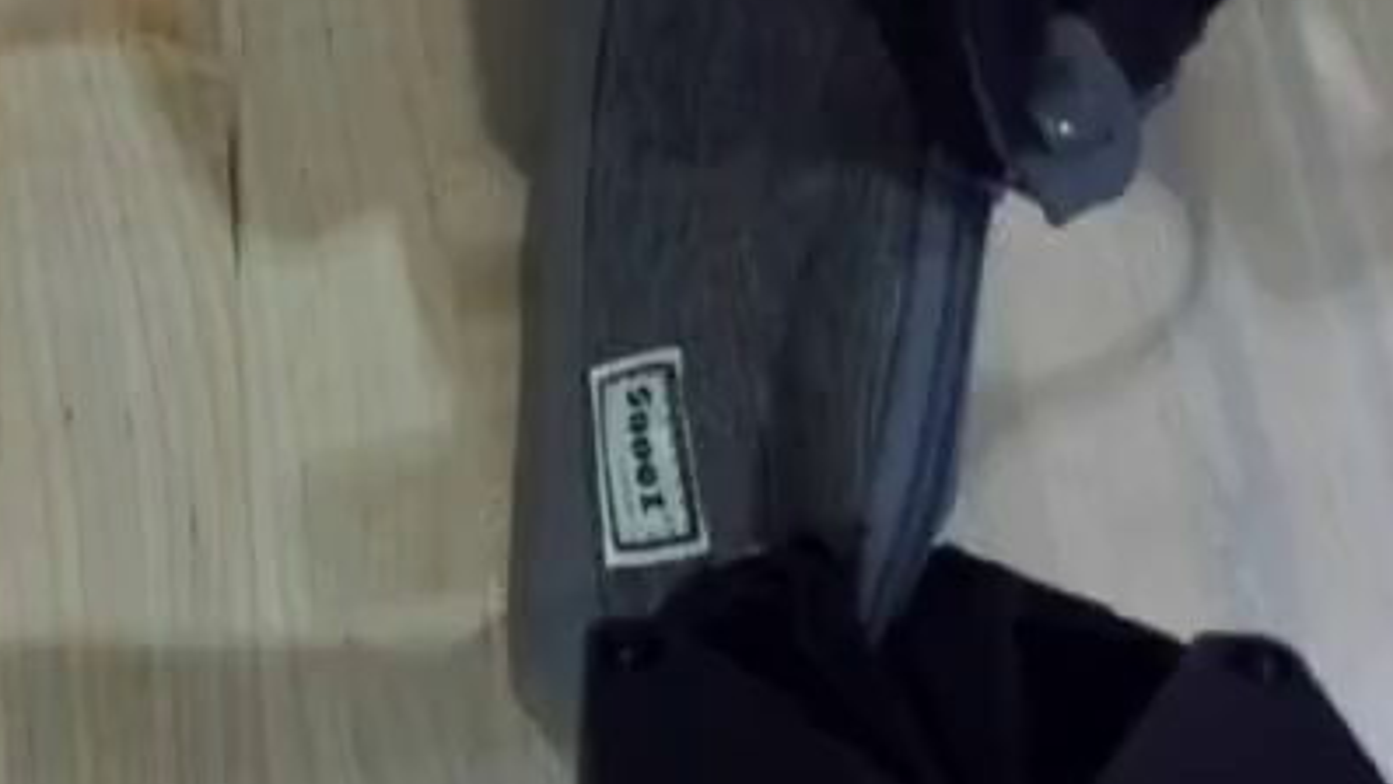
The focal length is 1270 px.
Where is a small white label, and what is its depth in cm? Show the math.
Pixel: (642, 456)
Edge pixels: (626, 353), (658, 564)
Span in the image = √((658 − 626)² + (564 − 353)²) = 213 px
Real span ≈ 3.9 cm
Distance = focal length × real span / span in the image = 1270 × 3.9 / 213 = 23.3 cm
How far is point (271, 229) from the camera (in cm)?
26.4
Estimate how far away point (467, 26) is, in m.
0.29
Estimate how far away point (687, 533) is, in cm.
22.3
